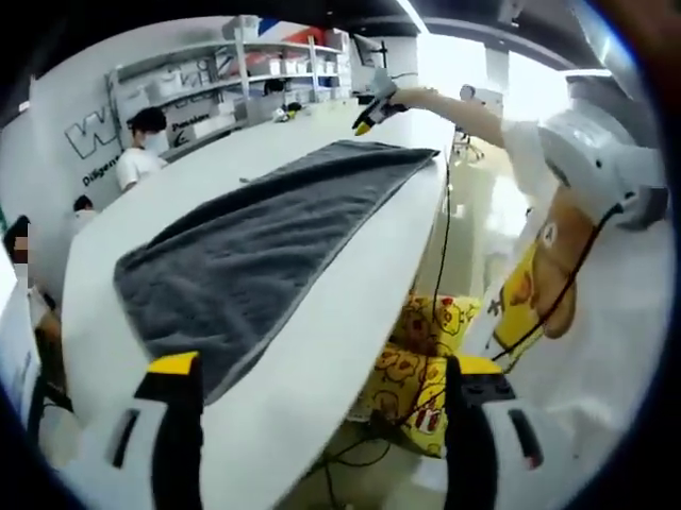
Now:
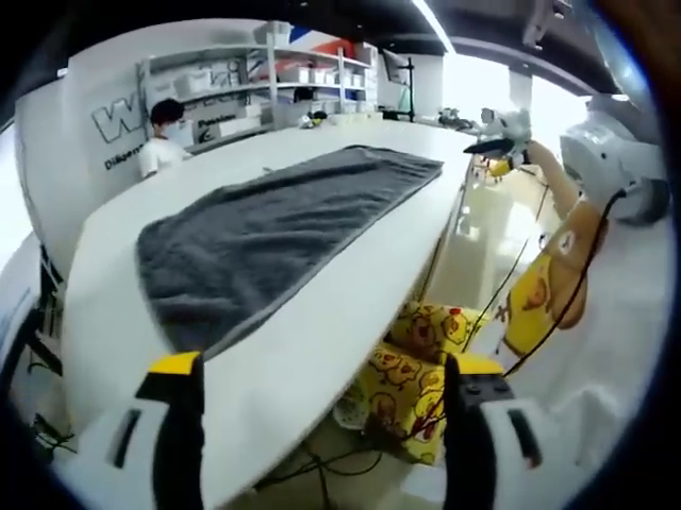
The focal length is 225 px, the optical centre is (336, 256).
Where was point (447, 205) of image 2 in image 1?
[434, 199]
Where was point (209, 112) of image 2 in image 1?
[181, 114]
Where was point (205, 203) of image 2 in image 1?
[184, 225]
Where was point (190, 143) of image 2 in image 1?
[166, 149]
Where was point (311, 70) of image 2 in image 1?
[282, 61]
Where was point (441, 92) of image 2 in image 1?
[416, 73]
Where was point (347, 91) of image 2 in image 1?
[320, 79]
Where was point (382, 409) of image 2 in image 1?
[385, 406]
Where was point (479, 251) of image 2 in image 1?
[467, 229]
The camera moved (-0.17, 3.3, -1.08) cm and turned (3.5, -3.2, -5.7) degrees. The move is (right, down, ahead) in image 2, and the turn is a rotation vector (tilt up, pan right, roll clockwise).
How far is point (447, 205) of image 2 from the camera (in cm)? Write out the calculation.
In image 1: (434, 199)
Lens distortion: too large to triangulate
Depth by eye ≈ 36.0 cm
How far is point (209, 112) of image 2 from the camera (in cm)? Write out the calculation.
In image 1: (181, 114)
Lens distortion: too large to triangulate
Depth by eye ≈ 234.0 cm
